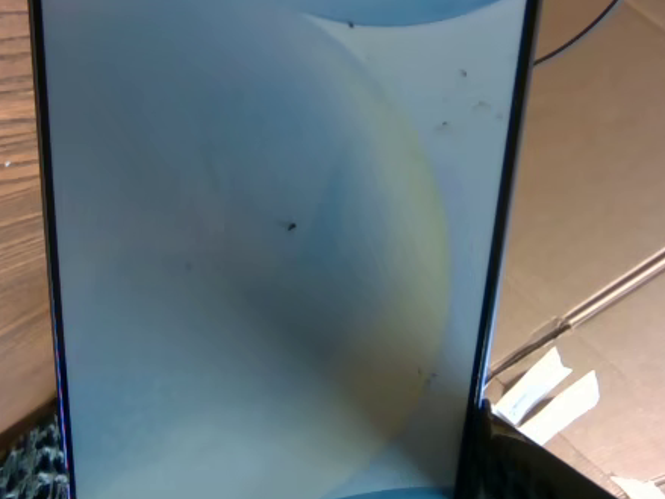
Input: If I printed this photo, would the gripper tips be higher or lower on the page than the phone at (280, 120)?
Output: lower
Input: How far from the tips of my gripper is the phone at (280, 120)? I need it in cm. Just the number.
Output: 5.9
